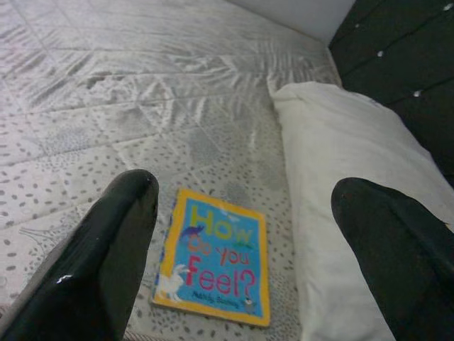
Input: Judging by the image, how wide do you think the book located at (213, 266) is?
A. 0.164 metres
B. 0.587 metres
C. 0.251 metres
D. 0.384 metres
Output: A. 0.164 metres
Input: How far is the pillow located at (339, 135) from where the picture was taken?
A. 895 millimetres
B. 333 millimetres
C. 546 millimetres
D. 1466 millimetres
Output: C. 546 millimetres
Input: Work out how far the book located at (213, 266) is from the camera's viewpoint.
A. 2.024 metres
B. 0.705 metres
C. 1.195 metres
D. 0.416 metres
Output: D. 0.416 metres
